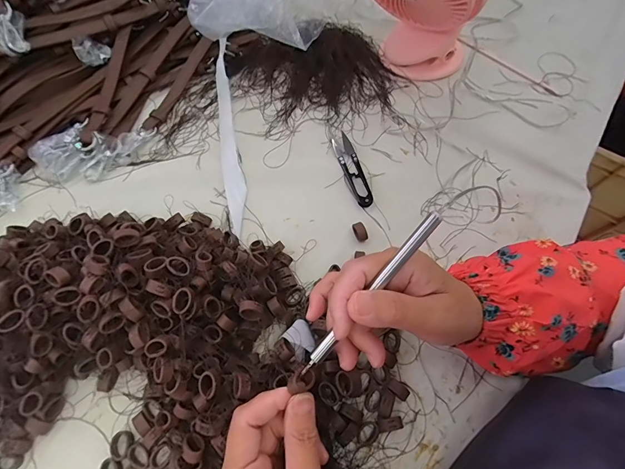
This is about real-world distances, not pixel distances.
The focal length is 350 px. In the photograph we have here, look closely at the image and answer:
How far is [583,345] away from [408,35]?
1.311ft

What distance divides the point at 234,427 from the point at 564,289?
0.252 m

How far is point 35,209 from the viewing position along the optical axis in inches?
14.85

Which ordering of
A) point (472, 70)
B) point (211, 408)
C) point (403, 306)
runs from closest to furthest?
point (403, 306)
point (211, 408)
point (472, 70)

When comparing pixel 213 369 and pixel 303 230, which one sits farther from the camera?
pixel 303 230

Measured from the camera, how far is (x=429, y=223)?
0.216 m

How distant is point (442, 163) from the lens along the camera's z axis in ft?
1.380

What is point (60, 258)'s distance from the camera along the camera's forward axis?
31.2 cm

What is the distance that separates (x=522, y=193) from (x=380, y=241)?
0.585ft

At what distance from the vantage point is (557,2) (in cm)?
53.5

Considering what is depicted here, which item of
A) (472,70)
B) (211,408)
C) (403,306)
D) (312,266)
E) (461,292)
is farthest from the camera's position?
(472,70)

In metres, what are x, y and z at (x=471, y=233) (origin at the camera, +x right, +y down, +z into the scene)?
(0.173, -0.001, 0.384)

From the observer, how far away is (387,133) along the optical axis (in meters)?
0.436

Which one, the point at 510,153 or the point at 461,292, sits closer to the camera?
the point at 461,292

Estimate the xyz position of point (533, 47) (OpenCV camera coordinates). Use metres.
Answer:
(0.312, -0.264, 0.498)

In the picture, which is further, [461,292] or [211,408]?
[211,408]

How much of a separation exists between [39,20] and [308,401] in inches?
19.82

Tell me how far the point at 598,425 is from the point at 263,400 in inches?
7.90

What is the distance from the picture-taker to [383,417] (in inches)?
11.73

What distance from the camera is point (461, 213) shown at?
0.394 m

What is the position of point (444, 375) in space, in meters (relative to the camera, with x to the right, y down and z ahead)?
(0.120, 0.130, 0.323)

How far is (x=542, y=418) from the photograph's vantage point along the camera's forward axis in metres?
0.234

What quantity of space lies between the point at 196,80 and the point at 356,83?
0.685ft
